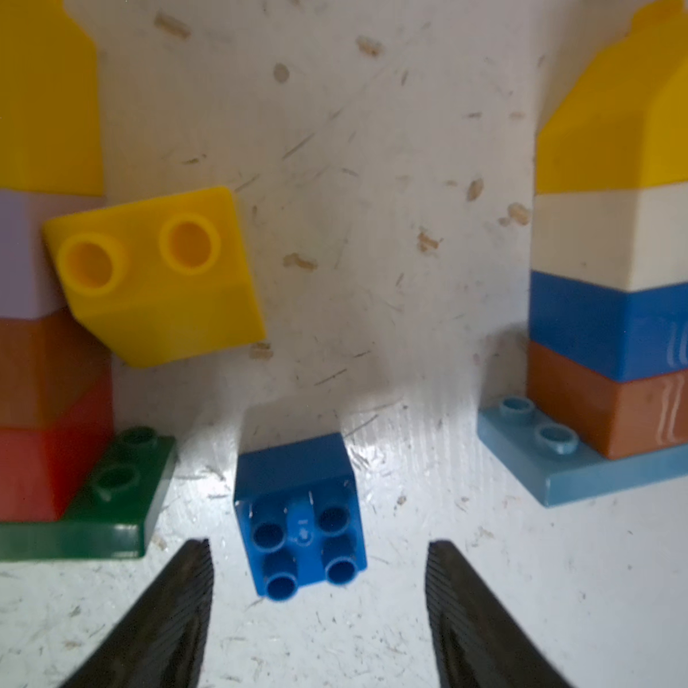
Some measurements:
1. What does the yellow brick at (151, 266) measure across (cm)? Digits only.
3.2
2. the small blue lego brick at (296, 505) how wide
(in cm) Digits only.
2.7
